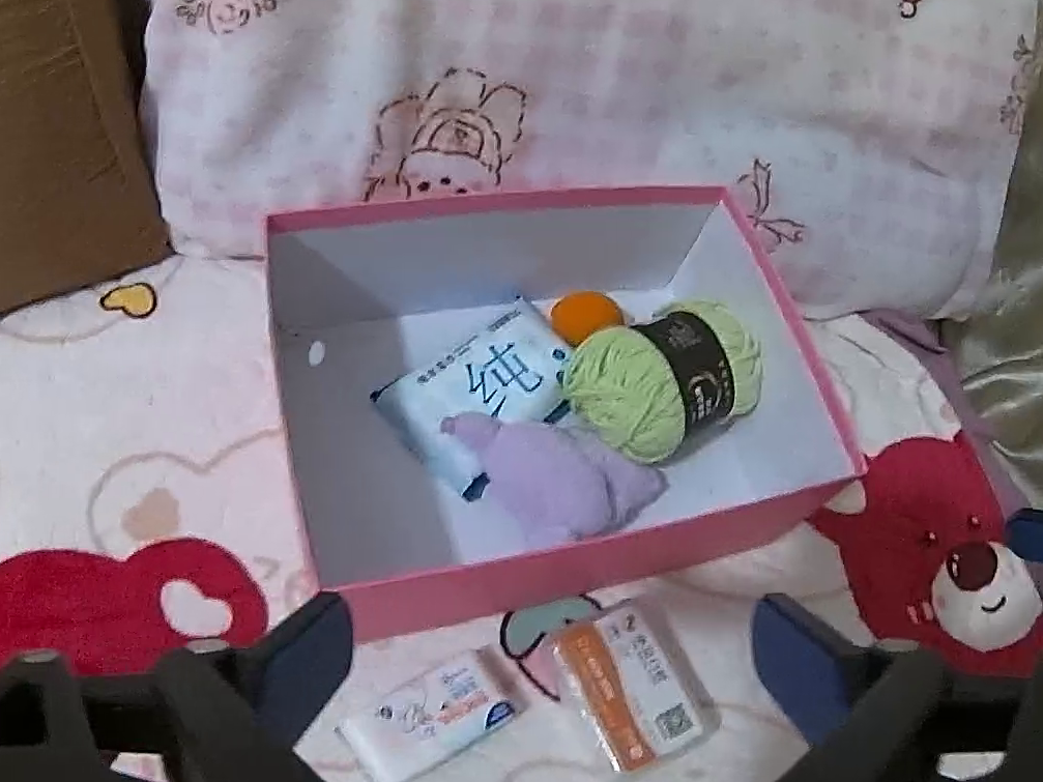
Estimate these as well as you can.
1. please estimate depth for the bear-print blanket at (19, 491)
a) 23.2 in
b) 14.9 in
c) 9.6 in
b)
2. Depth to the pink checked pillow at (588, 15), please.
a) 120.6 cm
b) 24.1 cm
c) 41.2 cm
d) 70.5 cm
c)
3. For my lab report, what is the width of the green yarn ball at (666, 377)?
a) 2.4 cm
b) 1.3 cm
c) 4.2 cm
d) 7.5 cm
d)
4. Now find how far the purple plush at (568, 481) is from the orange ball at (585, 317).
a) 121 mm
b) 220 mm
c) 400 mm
a)
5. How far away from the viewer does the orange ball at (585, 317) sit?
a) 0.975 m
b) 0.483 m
b)
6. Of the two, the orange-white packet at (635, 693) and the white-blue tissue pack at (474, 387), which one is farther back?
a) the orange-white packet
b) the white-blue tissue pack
b)
